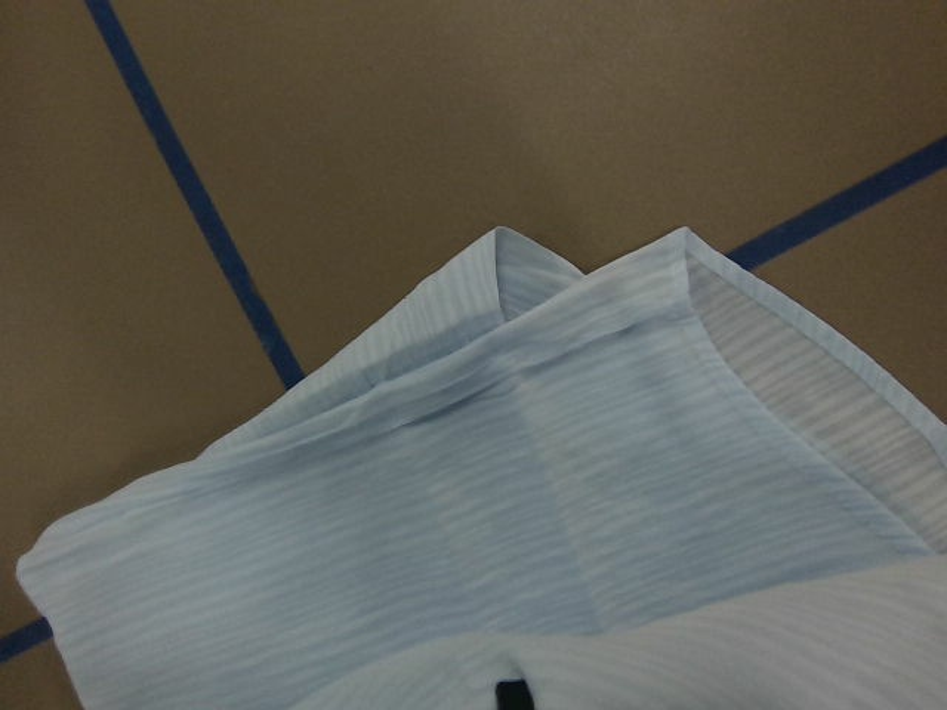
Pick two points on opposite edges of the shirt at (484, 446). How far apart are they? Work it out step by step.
Real span ≈ 33.9 cm
Edges: (27, 555), (867, 356)
Span in the image = √((867 − 27)² + (555 − 356)²) = 863 px
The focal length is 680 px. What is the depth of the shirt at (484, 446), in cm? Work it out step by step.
Depth = focal length × real span / span in the image = 680 × 33.9 / 863 = 26.7 cm
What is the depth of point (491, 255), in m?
0.26
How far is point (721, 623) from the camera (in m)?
0.17
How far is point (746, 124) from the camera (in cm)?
25.0
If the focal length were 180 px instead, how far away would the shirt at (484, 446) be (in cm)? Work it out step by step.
Depth = focal length × real span / span in the image = 180 × 33.9 / 863 = 7.1 cm
